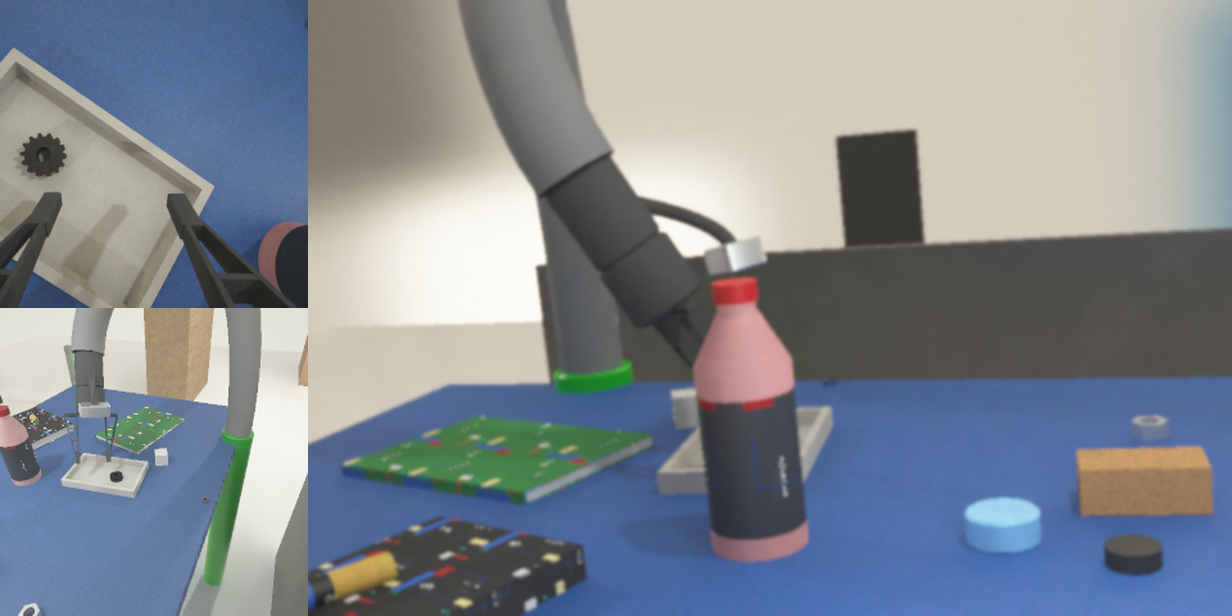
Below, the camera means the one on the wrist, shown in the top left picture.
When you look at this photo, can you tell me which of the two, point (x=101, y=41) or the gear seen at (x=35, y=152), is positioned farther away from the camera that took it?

point (x=101, y=41)

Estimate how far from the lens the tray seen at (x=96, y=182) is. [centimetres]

about 15.2 cm

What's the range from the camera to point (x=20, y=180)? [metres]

about 0.132 m

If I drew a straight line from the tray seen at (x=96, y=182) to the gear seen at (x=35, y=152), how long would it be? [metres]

about 0.050 m

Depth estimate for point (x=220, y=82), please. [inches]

about 8.1 in

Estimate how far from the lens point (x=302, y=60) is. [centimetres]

about 24.3 cm

